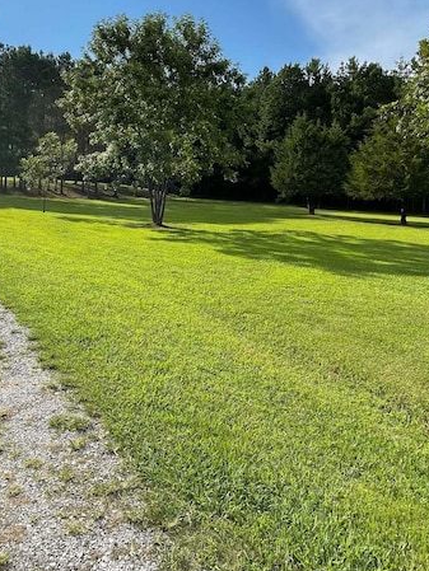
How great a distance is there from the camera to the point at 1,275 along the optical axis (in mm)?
8956

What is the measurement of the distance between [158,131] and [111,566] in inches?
684

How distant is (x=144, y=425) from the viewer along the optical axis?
13.3 ft

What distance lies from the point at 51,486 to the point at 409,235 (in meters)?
22.1

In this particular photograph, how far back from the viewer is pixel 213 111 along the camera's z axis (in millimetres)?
19156

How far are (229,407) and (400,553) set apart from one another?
184 cm

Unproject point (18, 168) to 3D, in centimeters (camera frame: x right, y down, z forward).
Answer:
(-1824, -1094, 3866)

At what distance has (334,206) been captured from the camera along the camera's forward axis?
164 ft

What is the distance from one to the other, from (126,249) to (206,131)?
7958 mm

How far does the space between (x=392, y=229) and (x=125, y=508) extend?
25407 millimetres

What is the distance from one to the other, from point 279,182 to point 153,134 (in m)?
19.6

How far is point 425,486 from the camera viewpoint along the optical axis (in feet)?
11.9

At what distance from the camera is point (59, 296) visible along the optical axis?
7.70 meters

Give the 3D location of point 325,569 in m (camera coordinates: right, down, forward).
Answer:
(0.58, 1.50, 2.82)

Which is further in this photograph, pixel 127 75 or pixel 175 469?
pixel 127 75

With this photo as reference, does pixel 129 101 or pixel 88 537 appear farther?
pixel 129 101

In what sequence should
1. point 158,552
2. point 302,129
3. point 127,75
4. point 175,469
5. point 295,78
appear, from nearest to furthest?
point 158,552, point 175,469, point 127,75, point 302,129, point 295,78

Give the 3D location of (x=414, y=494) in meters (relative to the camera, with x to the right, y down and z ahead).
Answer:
(1.35, 1.39, 3.54)

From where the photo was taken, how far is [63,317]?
262 inches

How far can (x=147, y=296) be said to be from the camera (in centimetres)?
820

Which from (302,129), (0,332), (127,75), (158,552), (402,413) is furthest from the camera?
(302,129)

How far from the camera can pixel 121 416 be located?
4.17 metres

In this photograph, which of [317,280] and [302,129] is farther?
[302,129]
